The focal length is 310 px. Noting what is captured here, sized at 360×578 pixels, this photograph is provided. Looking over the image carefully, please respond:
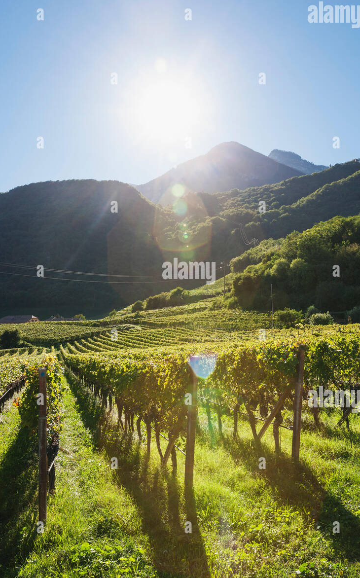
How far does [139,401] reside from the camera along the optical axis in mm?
8726

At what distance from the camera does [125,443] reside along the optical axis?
942cm

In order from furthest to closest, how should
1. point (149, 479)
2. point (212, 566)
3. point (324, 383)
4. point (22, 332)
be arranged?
point (22, 332)
point (324, 383)
point (149, 479)
point (212, 566)

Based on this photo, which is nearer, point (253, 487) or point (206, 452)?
point (253, 487)

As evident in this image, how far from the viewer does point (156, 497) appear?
577 cm

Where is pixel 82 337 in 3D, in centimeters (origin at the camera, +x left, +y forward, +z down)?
(2319, 7530, 1173)

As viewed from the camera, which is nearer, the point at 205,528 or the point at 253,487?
the point at 205,528

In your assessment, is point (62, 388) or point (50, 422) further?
point (62, 388)

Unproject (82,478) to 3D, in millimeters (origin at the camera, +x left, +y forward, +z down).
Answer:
(2185, 7031, 4262)

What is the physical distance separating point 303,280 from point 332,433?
241 ft

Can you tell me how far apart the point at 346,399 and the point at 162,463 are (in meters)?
5.78

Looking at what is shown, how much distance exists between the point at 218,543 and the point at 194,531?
0.48 m

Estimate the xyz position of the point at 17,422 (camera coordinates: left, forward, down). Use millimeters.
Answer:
(6508, 12725, 5385)

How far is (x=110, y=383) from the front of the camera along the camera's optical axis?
11966 millimetres

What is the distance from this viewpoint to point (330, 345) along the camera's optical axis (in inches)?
338

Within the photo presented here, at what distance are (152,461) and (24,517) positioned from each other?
3.05 m

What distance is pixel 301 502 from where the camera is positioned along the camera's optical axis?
4.99m

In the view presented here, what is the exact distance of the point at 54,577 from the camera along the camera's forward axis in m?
3.95

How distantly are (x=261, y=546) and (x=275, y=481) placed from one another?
1.77m

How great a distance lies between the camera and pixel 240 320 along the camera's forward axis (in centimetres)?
6287

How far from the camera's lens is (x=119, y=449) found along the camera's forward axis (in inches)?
349

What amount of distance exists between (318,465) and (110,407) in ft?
31.0

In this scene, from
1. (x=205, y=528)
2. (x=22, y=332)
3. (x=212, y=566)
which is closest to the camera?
(x=212, y=566)
